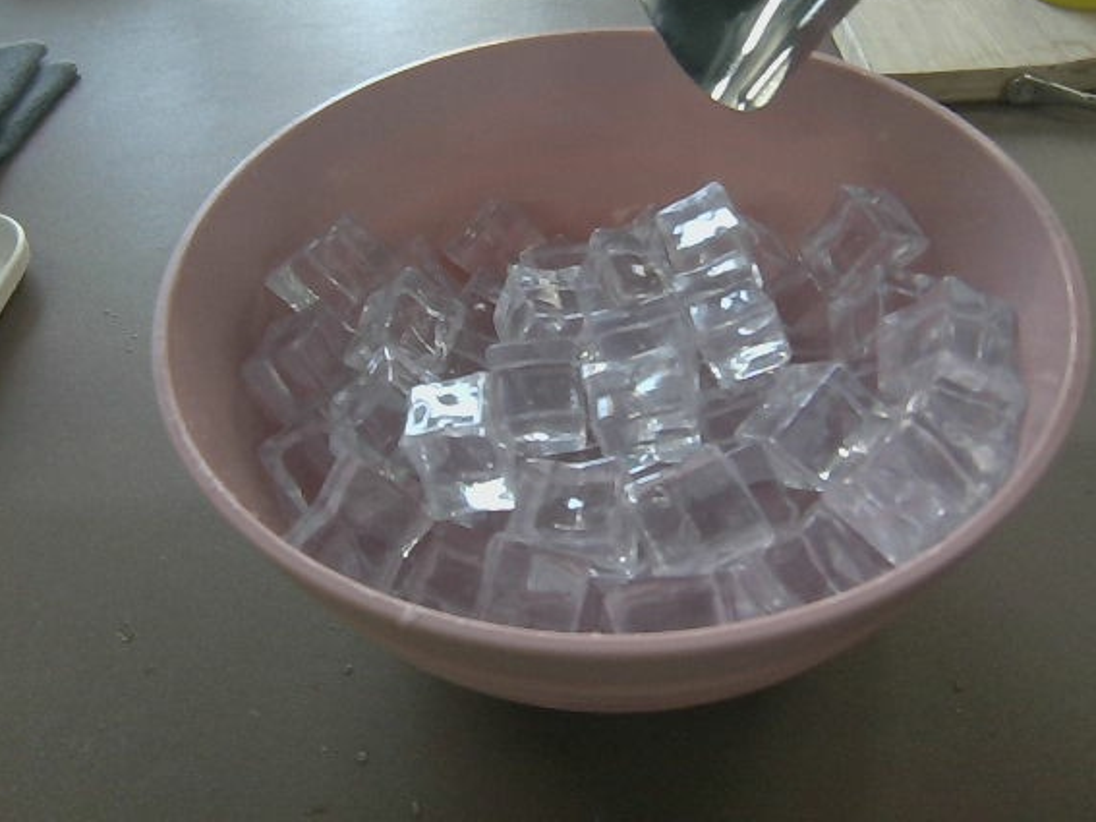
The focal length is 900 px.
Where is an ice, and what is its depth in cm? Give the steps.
Pixel: (536, 385)
Edges: (491, 403), (580, 393)
Apparent span = sqrt((580 - 491)**2 + (403 - 393)**2) = 90 px
Physical span ~ 2.2 cm
Depth = focal length * physical span / apparent span = 900 * 2.2 / 90 = 22.0 cm
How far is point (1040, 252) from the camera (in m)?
0.197
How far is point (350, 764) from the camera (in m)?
0.222
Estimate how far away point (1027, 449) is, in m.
0.163
